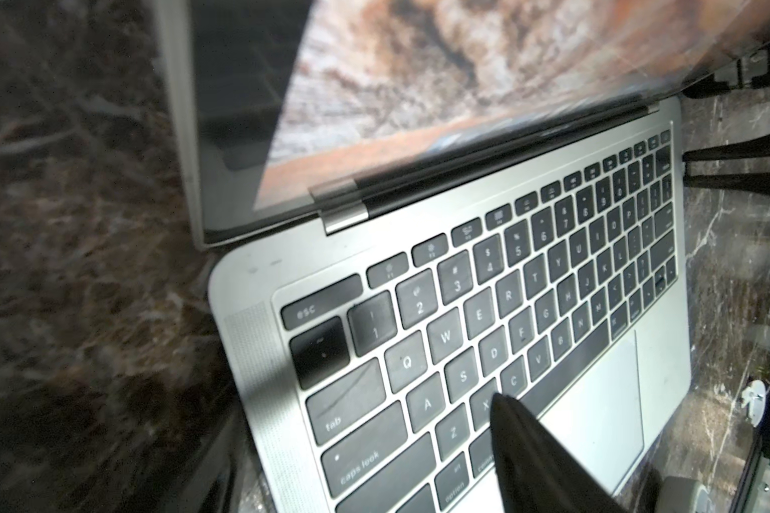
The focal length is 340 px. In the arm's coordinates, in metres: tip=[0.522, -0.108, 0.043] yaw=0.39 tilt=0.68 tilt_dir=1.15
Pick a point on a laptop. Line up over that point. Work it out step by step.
Laptop: at (392, 206)
Where the gripper would land: (349, 391)
Offset right in the image ~ 0.018 m
Offset up in the image ~ 0.055 m
Image right, in the arm's axes = (cos(yaw), sin(yaw)) = (cos(0.39), sin(0.39)) = (0.925, 0.380)
Image up, in the arm's axes = (-sin(yaw), cos(yaw)) = (-0.380, 0.925)
Move = offset right * image right + offset up * image up = 0.018 * (0.925, 0.380) + 0.055 * (-0.380, 0.925) = (-0.004, 0.058) m
Target = tip + move = (0.522, -0.108) + (-0.004, 0.058) = (0.518, -0.050) m
Distance to move = sqrt((-0.004)**2 + 0.058**2) = 0.058 m
Lined up already (within 0.02 m)? 0.058 >= 0.02, so no
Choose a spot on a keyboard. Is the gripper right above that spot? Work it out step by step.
Keyboard: at (495, 310)
Where the gripper would land: (349, 391)
Offset right in the image ~ 0.071 m
Offset up in the image ~ 0.014 m
Image right, in the arm's axes = (cos(yaw), sin(yaw)) = (cos(0.39), sin(0.39)) = (0.925, 0.380)
Image up, in the arm's axes = (-sin(yaw), cos(yaw)) = (-0.380, 0.925)
Move = offset right * image right + offset up * image up = 0.071 * (0.925, 0.380) + 0.014 * (-0.380, 0.925) = (0.060, 0.040) m
Target = tip + move = (0.522, -0.108) + (0.060, 0.040) = (0.582, -0.068) m
Distance to move = sqrt(0.060**2 + 0.040**2) = 0.072 m
Lined up (within 0.02 m)? 0.072 >= 0.02, so no
